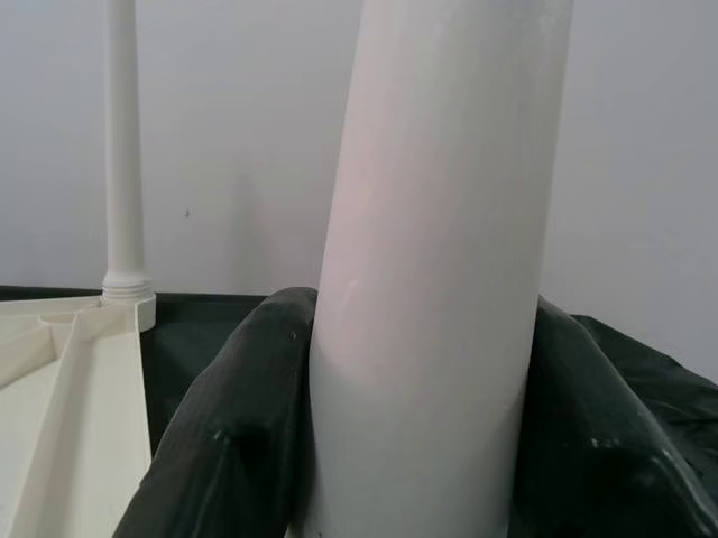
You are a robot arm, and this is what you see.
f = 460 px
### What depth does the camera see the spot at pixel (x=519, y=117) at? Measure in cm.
6.1cm

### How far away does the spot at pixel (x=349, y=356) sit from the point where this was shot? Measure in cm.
6.3cm

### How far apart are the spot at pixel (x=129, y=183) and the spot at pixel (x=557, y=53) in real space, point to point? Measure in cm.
48.1cm

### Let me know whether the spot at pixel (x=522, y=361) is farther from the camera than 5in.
no

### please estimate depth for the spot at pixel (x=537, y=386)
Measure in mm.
64mm

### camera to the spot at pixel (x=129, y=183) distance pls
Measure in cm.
46.3cm

